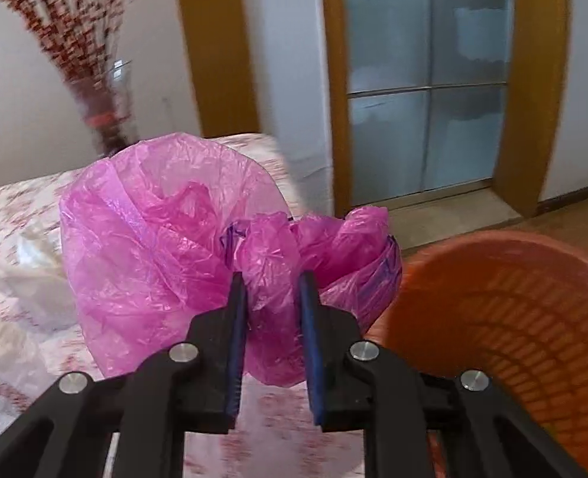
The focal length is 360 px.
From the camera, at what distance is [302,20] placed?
0.815m

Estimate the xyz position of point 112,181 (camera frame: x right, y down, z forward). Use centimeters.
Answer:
(-8.2, -2.4, 14.8)

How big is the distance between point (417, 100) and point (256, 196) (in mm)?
1404

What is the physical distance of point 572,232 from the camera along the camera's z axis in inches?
54.26

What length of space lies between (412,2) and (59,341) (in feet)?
4.689

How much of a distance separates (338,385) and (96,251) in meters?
0.116

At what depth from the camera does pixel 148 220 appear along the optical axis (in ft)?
0.463

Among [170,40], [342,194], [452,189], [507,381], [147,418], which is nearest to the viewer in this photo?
[147,418]

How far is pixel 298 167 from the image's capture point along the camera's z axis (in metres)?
1.085

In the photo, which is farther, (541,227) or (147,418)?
(541,227)

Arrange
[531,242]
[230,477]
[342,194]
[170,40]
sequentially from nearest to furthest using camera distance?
1. [230,477]
2. [531,242]
3. [170,40]
4. [342,194]

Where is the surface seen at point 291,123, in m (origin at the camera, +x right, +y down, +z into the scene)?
(-0.007, -0.326, 0.992)

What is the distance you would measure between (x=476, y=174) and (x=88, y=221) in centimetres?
184.9

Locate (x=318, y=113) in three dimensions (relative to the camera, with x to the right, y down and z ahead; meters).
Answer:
(0.071, -0.353, 0.987)

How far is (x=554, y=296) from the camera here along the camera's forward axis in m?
0.325

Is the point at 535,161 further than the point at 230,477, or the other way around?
the point at 535,161

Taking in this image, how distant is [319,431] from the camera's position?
20.3 centimetres

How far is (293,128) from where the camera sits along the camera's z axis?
1.002 m

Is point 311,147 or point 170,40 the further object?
point 311,147

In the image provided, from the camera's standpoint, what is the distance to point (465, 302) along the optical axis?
37.5 centimetres

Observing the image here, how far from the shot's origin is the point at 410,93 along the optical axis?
1.325 metres

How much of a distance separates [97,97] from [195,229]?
55.8 cm

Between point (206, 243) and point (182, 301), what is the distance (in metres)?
0.025
